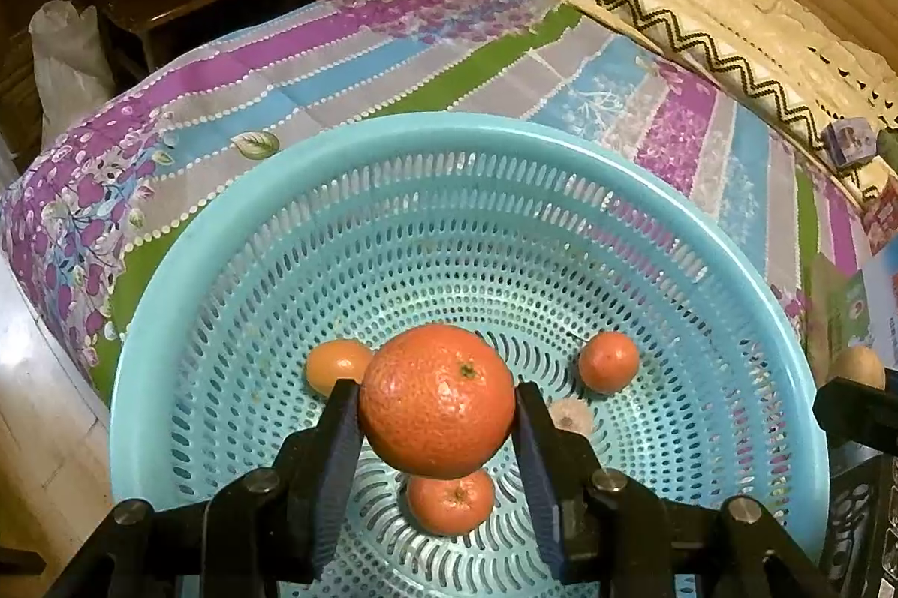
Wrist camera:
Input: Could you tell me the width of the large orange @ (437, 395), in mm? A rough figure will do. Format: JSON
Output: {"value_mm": 36}
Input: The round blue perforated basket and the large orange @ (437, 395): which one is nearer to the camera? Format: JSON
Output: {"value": "large orange"}
